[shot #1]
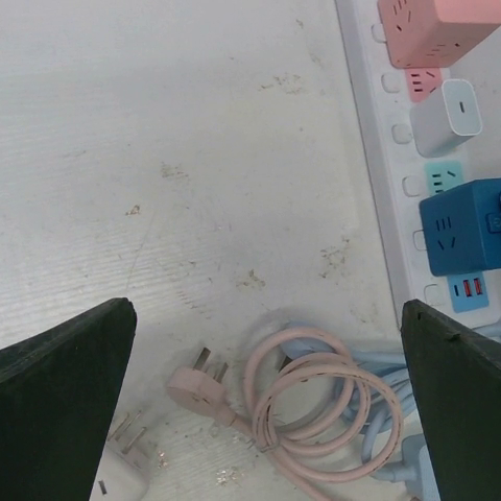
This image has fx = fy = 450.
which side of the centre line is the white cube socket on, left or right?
right
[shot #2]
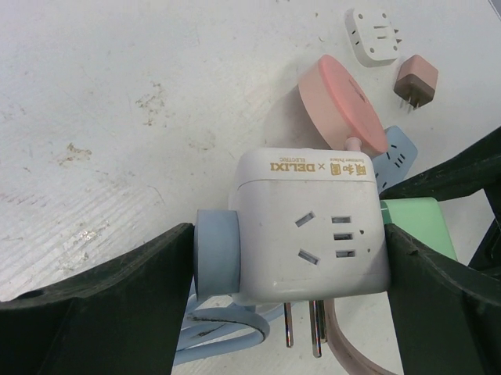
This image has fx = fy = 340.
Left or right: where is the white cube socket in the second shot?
right
